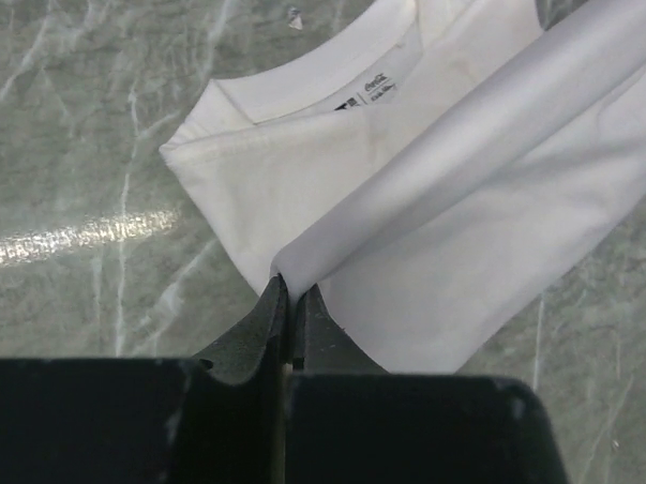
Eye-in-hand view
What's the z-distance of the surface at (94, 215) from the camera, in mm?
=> Roughly 229 mm.
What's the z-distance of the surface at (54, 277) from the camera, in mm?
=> Roughly 223 mm.
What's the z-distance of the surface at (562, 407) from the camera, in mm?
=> Roughly 309 mm.
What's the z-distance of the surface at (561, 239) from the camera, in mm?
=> Roughly 228 mm.
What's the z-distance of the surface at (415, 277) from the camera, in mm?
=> Roughly 207 mm.
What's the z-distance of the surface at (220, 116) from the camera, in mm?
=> Roughly 247 mm.
